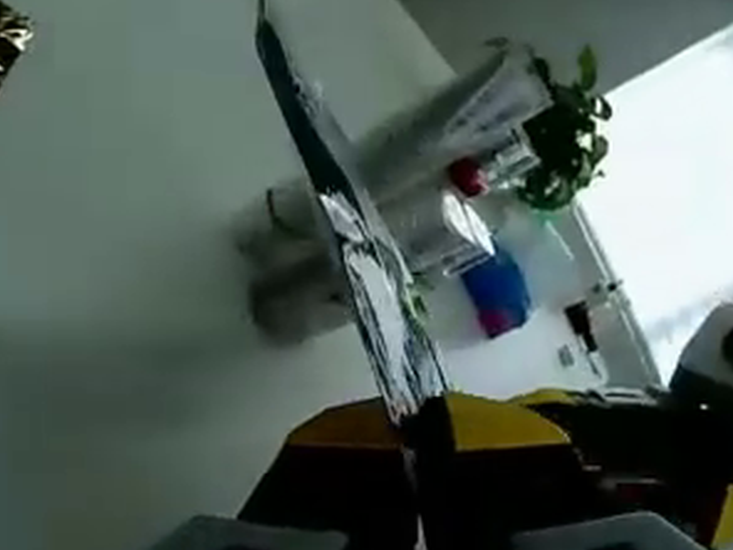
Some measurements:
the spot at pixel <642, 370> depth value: 223.0 centimeters
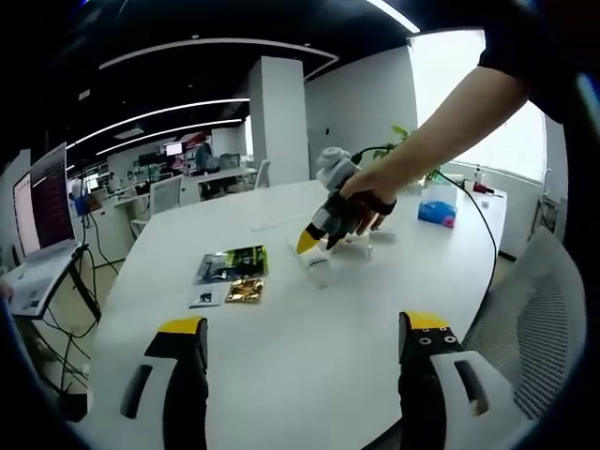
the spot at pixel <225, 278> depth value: 36.5 centimeters
